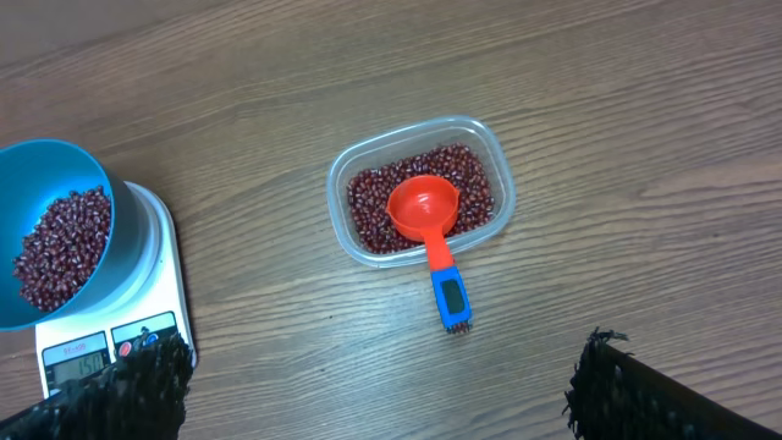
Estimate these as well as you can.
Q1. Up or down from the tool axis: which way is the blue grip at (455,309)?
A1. down

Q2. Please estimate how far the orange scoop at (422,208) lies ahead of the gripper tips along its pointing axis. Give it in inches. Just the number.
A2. 11.0

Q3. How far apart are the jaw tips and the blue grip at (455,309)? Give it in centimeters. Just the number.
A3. 20.6

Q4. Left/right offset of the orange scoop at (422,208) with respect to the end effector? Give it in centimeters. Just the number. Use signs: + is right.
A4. +3.1

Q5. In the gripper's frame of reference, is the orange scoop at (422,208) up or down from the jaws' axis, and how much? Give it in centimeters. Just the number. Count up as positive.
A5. -7.9

